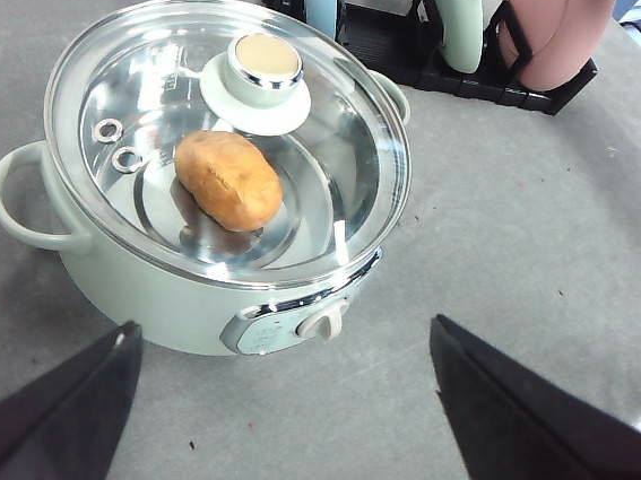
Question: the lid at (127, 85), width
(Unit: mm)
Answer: The lid at (127, 85): about 239 mm.

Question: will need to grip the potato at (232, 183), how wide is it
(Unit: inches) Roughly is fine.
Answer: About 2 in across.

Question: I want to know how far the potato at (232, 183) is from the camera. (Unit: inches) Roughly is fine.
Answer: Estimated at 14 in.

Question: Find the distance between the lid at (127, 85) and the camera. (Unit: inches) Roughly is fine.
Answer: Around 15 in.

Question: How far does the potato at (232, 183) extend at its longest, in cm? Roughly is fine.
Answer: Somewhere around 9 cm.

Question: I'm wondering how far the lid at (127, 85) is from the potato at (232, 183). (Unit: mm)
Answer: They're about 107 mm apart.

